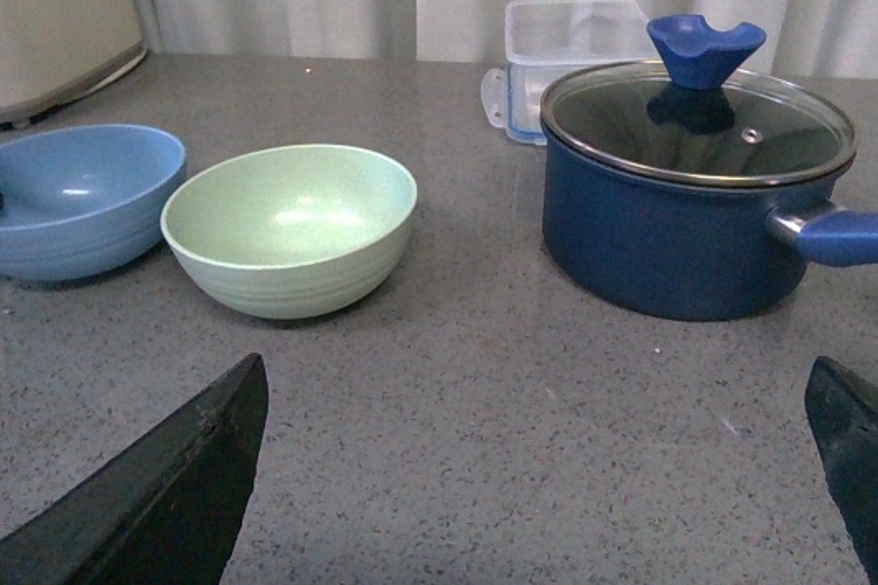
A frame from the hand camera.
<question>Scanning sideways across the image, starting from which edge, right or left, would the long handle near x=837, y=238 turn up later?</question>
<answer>left</answer>
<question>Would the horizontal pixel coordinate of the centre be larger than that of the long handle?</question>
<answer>no</answer>
